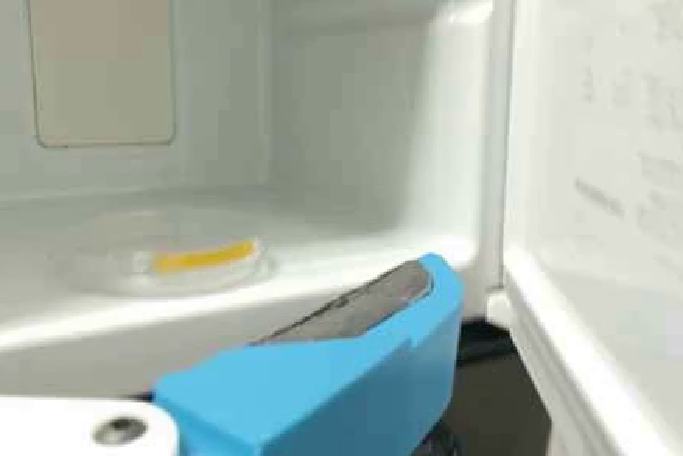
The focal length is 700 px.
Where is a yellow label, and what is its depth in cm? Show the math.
Position in the image: (203, 259)
Endpoints: (152, 264), (255, 249)
Span in the image = √((255 − 152)² + (264 − 249)²) = 104 px
Physical span ≈ 4.7 cm
Distance = focal length × physical span / span in the image = 700 × 4.7 / 104 = 31.6 cm
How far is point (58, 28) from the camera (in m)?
0.489
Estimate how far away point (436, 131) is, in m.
0.385
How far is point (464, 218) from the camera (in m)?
0.366
